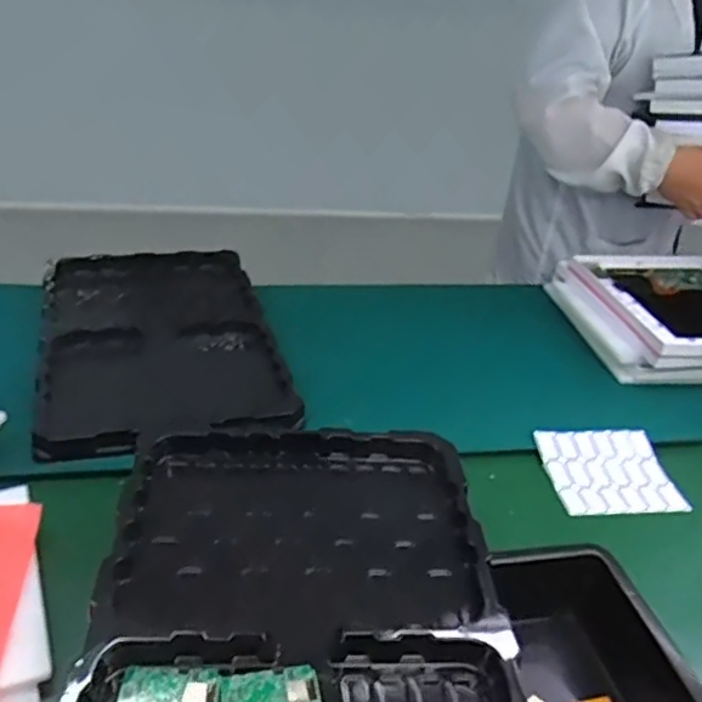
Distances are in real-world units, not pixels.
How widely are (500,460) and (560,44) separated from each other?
2.372 feet

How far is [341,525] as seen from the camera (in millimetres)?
627

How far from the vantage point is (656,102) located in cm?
105.2

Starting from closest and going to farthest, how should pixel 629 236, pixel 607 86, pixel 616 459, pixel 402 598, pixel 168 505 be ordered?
pixel 402 598 < pixel 168 505 < pixel 616 459 < pixel 607 86 < pixel 629 236

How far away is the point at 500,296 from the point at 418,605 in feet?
2.287

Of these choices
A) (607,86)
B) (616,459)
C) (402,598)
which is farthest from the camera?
(607,86)

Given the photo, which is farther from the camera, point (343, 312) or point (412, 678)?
point (343, 312)

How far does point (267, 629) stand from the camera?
523 mm

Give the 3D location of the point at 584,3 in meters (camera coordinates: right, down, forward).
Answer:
(0.342, -0.509, 1.044)

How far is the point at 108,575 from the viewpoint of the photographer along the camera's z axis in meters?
0.528

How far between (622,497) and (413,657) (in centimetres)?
40.2

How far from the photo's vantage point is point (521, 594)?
65.4 centimetres

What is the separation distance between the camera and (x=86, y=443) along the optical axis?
76.6 cm

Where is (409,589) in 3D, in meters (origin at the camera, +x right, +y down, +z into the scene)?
(0.047, 0.190, 0.569)

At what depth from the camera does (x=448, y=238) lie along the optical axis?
2215mm

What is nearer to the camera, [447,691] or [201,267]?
[447,691]

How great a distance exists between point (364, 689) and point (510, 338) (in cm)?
74.6

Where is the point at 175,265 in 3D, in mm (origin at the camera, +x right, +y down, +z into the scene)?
(-289, -141, 1177)

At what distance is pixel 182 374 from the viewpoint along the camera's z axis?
35.90 inches

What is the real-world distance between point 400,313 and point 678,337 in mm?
422

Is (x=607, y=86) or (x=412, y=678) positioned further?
(x=607, y=86)

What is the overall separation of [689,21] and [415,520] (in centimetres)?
91.1

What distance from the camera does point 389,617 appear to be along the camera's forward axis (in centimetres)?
54.0
